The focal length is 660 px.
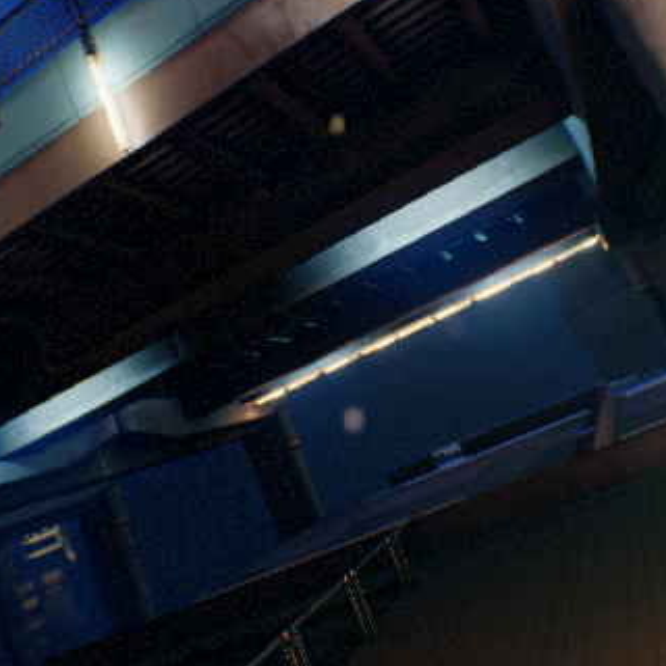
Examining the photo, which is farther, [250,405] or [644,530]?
[250,405]

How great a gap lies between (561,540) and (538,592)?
8.76 ft

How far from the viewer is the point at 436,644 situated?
11.3m

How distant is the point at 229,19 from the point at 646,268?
30764mm

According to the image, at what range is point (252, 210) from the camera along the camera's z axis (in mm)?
14019

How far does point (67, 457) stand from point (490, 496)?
688 inches

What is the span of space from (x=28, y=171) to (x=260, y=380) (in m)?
21.7

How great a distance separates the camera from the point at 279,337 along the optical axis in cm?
3132

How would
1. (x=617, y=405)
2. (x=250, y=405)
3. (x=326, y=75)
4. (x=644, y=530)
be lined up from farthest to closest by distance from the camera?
(x=250, y=405) > (x=617, y=405) > (x=644, y=530) > (x=326, y=75)

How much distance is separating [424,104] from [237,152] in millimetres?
3800

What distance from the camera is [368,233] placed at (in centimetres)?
1873

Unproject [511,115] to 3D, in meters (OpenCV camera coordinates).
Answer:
(3.35, -4.15, 11.98)

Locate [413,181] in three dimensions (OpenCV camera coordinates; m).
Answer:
(1.68, -3.21, 13.43)

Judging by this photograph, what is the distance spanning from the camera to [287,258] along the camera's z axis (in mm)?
15070

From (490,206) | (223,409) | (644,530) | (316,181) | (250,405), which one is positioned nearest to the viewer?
(644,530)

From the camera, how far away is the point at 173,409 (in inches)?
1339

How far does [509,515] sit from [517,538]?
1481 millimetres

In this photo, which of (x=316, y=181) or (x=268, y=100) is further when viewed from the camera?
(x=316, y=181)

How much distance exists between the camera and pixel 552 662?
8755 mm

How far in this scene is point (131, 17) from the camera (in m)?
10.9

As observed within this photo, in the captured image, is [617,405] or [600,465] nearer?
[600,465]

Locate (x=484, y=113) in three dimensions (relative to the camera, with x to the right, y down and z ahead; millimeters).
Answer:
(2858, -4201, 12032)

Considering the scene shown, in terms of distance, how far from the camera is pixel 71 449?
2747cm
